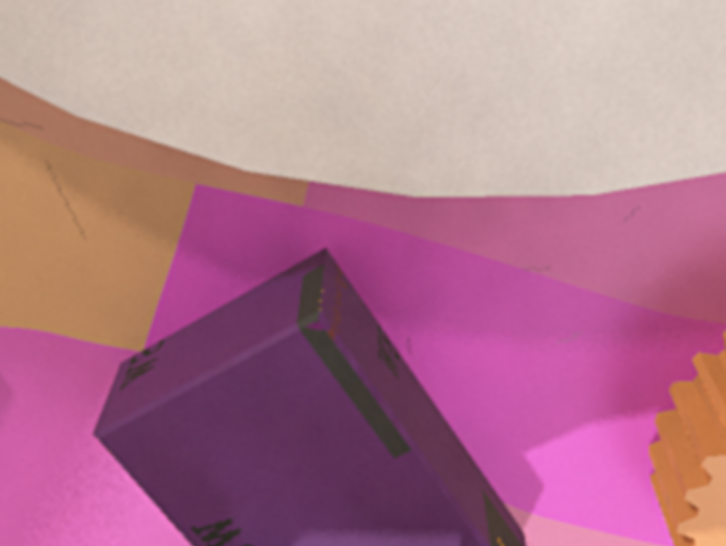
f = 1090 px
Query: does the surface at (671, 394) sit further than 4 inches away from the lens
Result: Yep.
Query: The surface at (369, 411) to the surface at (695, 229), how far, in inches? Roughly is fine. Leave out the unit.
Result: 2
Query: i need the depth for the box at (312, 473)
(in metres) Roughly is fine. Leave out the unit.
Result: 0.16
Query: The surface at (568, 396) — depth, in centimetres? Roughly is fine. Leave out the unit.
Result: 18
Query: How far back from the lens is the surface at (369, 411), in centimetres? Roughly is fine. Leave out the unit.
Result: 16
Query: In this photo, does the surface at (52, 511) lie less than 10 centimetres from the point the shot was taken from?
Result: Nope.
